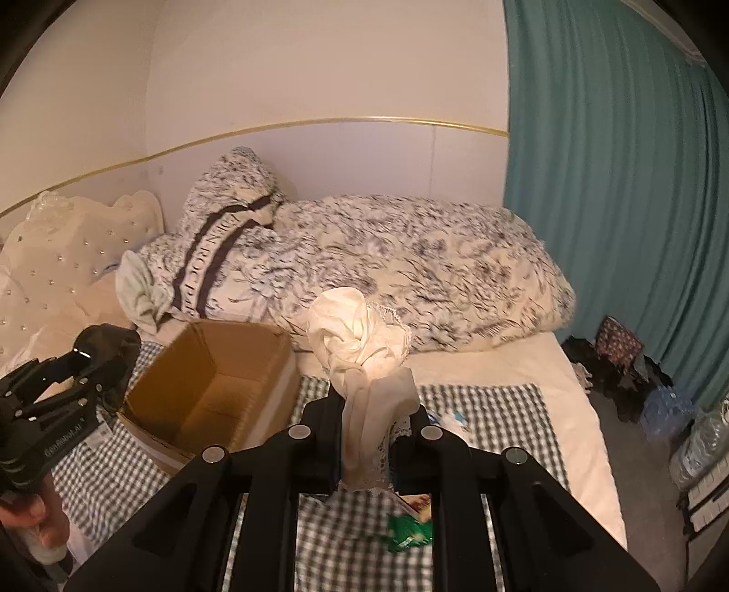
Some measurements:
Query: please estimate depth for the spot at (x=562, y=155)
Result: Approximately 0.932 m
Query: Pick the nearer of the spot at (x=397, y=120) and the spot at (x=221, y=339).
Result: The spot at (x=221, y=339)
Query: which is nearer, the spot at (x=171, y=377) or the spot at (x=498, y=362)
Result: The spot at (x=171, y=377)
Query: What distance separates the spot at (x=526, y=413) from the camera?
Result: Approximately 0.445 m
